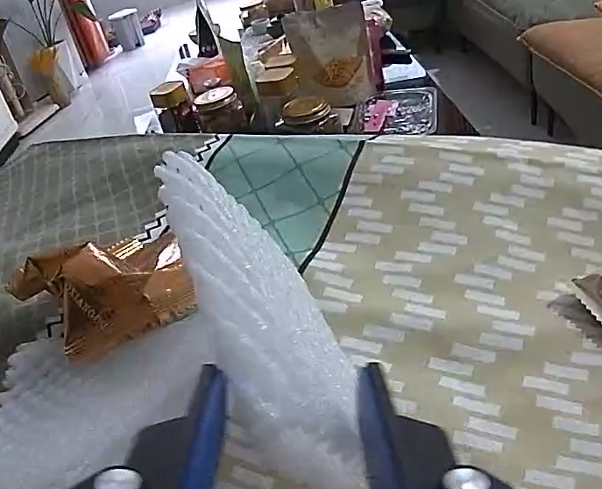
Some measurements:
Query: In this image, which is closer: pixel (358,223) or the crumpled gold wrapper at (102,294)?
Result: the crumpled gold wrapper at (102,294)
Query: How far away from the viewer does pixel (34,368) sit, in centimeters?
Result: 19.1 cm
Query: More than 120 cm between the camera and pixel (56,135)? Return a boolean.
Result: true
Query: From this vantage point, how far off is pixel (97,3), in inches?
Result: 163.6 in
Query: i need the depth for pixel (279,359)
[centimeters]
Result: 12.7 cm
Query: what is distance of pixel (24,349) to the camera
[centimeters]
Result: 20.5 cm
